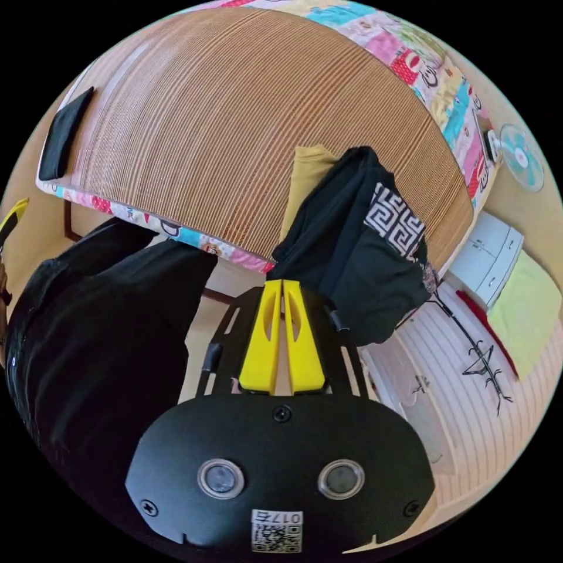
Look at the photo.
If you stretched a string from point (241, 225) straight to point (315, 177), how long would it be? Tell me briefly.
The 3D distance between point (241, 225) and point (315, 177) comes to 15.1 centimeters.
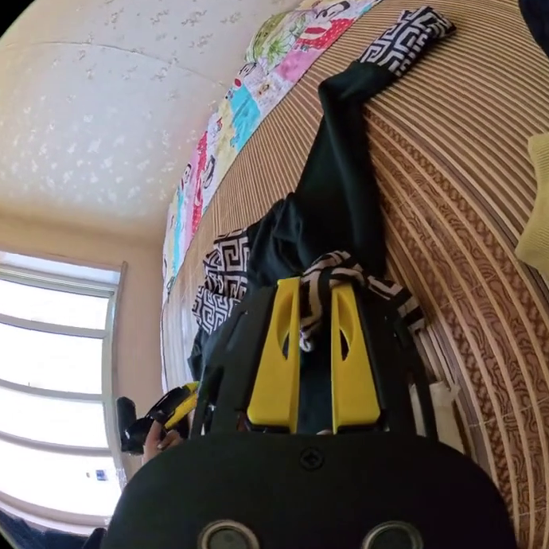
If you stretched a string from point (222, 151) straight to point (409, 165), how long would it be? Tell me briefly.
The 3D distance between point (222, 151) and point (409, 165) comes to 81.3 centimeters.
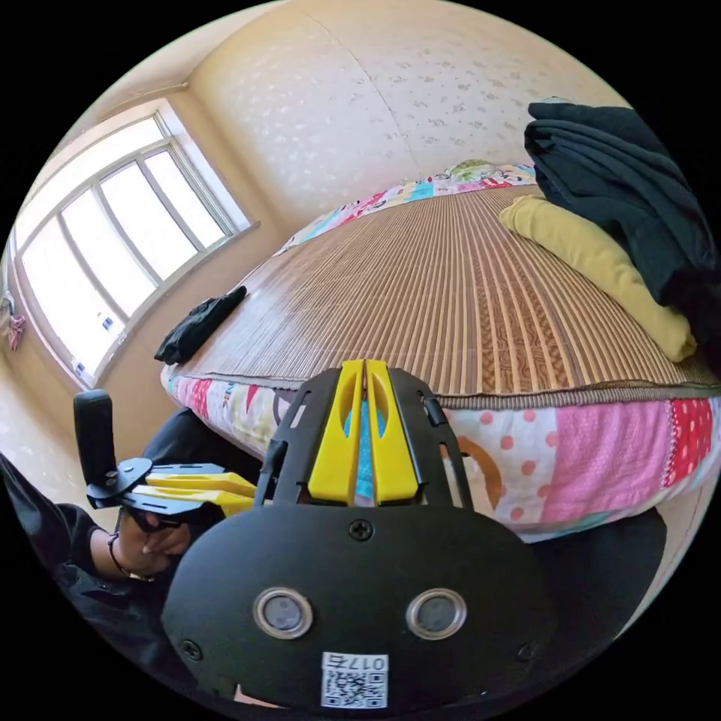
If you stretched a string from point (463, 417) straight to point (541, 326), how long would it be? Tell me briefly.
The 3D distance between point (463, 417) and point (541, 326) comes to 13.6 centimeters.
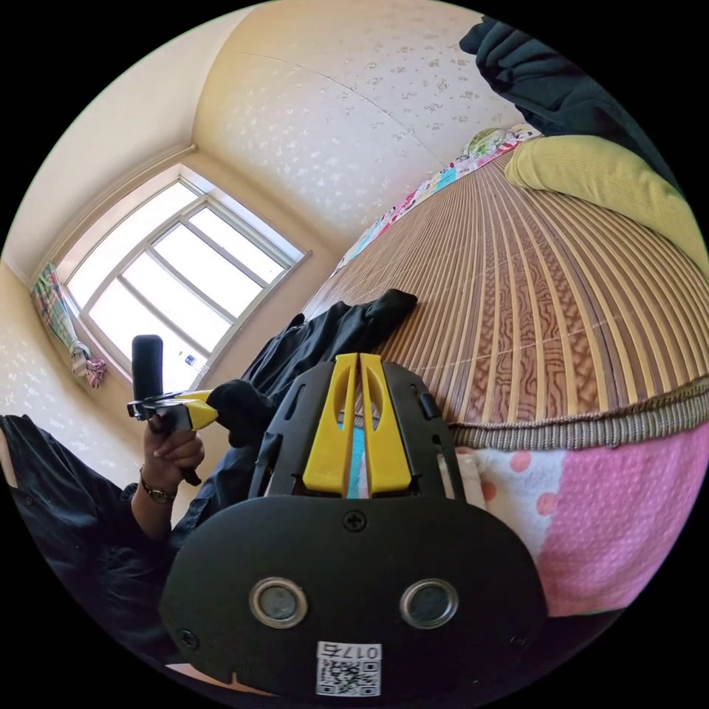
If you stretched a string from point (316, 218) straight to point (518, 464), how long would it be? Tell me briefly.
The 3D distance between point (316, 218) and point (518, 464) comes to 265.9 centimeters.
